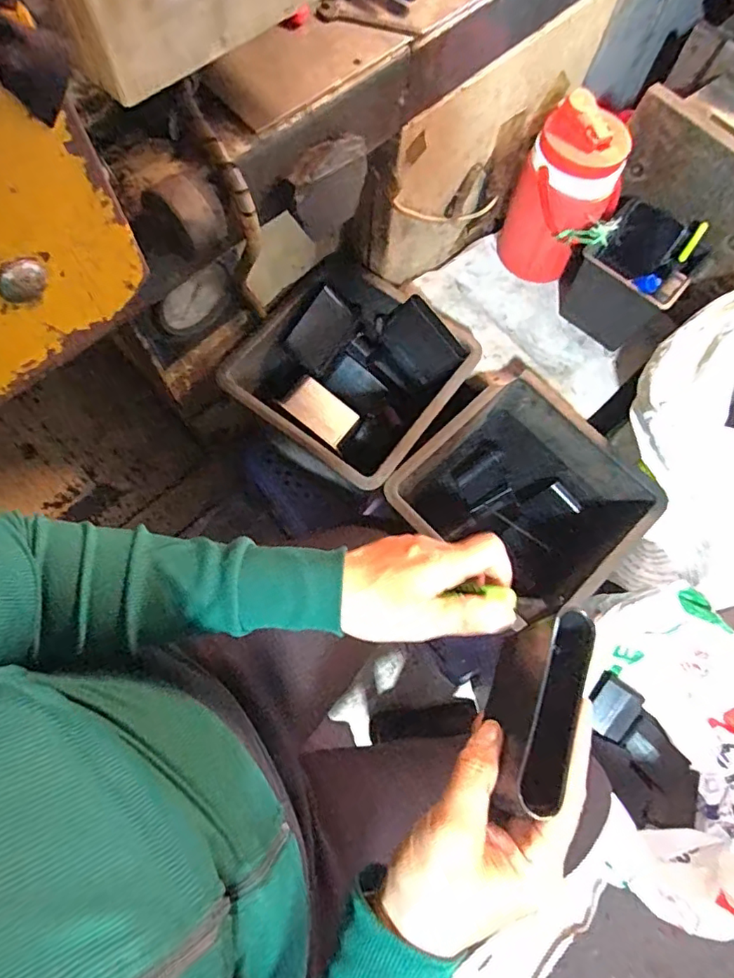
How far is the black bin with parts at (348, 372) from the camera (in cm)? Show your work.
Endpoints: (275, 309), (428, 429)
Real span: about 27.5 cm
Span in the image = sqrt((428 - 275)^2 + (429 - 309)^2) = 194 px
Focal length: about 540 px
Distance = focal length * real span / span in the image = 540 * 27.5 / 194 = 76.5 cm
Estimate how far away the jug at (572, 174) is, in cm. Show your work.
Endpoints: (605, 108), (526, 281)
Real span: about 26.0 cm
Span in the image = sqrt((605 - 526)^2 + (281 - 108)^2) = 190 px
Distance = focal length * real span / span in the image = 540 * 26.0 / 190 = 73.9 cm
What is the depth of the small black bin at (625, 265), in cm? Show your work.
Endpoints: (625, 198), (624, 346)
Real span: about 20.5 cm
Span in the image = sqrt((625 - 624)^2 + (346 - 198)^2) = 148 px
Distance = focal length * real span / span in the image = 540 * 20.5 / 148 = 74.8 cm
